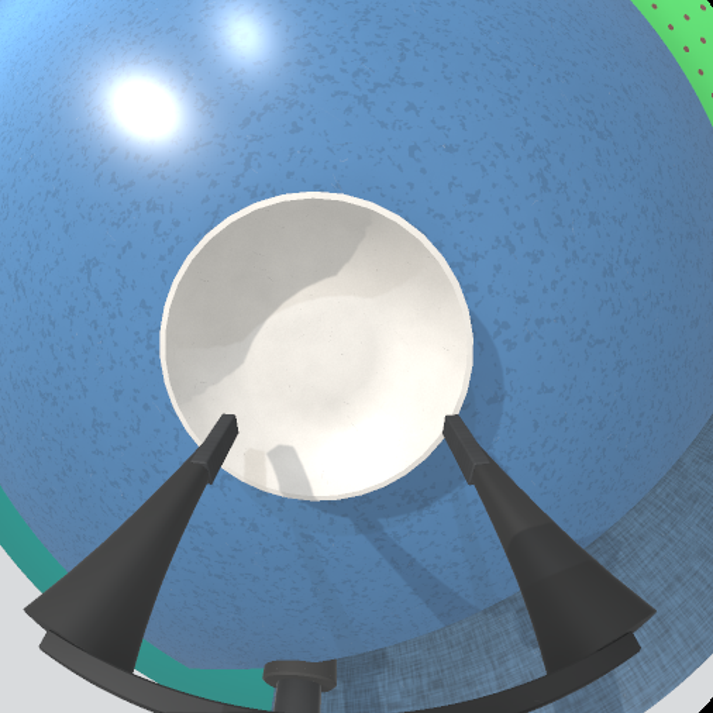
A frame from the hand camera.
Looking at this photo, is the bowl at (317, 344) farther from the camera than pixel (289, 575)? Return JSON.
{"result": false}
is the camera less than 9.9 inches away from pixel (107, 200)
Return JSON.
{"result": true}
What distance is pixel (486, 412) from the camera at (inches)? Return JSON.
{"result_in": 6.9}
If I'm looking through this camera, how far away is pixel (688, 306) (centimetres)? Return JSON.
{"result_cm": 16.9}
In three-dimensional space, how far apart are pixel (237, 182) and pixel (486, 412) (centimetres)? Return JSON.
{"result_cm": 19.0}
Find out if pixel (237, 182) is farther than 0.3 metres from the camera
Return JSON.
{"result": false}
